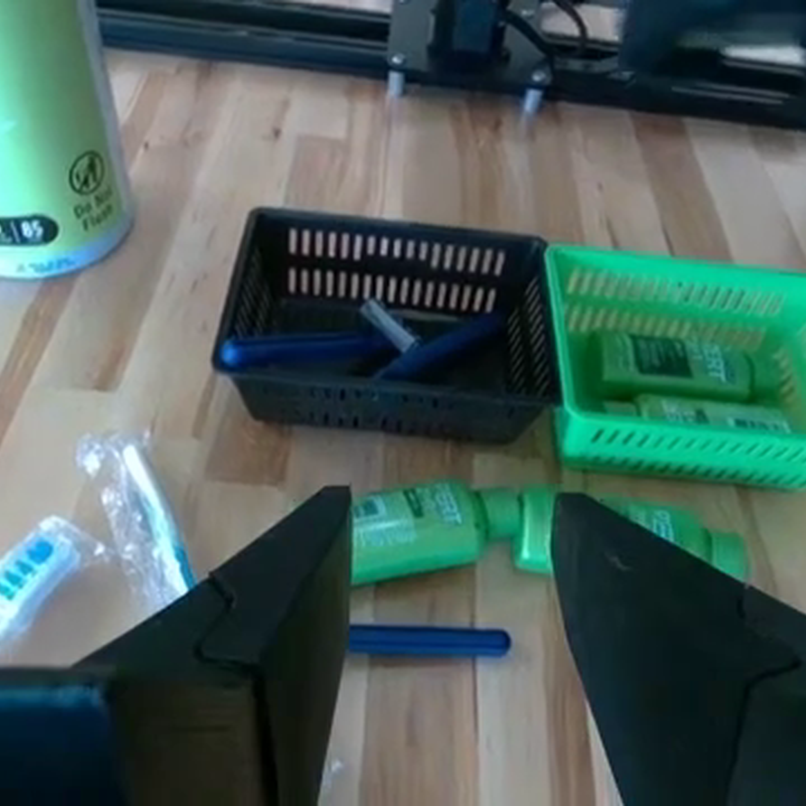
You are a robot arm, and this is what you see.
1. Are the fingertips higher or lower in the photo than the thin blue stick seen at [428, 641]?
In the photo, the fingertips appear higher than the thin blue stick seen at [428, 641].
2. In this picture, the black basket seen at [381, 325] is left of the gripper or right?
Left for the black basket seen at [381, 325].
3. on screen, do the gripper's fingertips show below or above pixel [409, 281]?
The gripper's fingertips appear below pixel [409, 281] in the photo.
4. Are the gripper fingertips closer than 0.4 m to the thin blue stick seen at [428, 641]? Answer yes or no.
Yes
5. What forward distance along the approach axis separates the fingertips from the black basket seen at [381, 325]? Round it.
27 cm ahead.
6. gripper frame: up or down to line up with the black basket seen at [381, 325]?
Move the gripper down.
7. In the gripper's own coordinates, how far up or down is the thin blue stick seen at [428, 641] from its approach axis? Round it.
The gripper should go 13 cm down.
